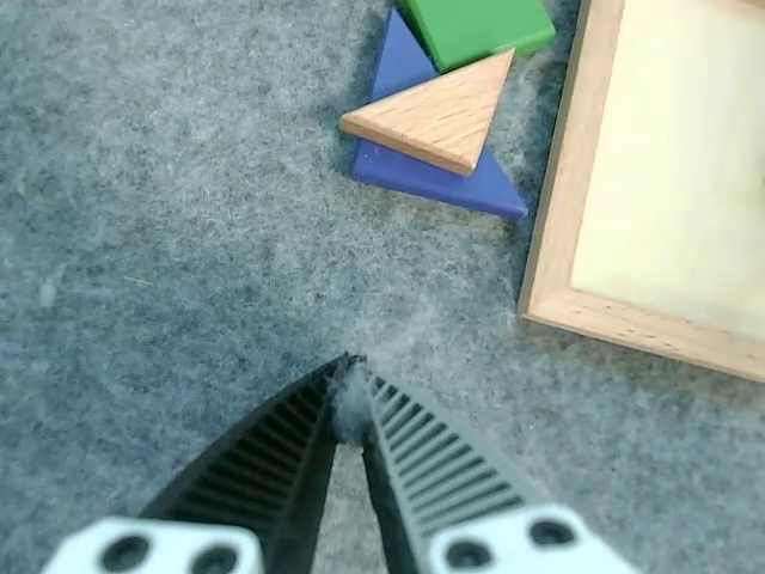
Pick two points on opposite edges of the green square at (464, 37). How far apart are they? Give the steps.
Actual size ≈ 3.8 cm
Edges: (416, 37), (554, 37)
Size in the image = 554 − 416 = 138 px
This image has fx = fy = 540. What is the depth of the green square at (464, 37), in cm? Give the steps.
Distance from the camera = focal length × actual size ÷ size in the image = 540 × 3.8 ÷ 138 = 14.9 cm
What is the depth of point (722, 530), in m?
0.141
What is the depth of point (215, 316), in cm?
13.8
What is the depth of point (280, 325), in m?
0.139
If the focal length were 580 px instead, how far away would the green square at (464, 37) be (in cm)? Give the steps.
Distance from the camera = focal length × actual size ÷ size in the image = 580 × 3.8 ÷ 138 = 16.0 cm
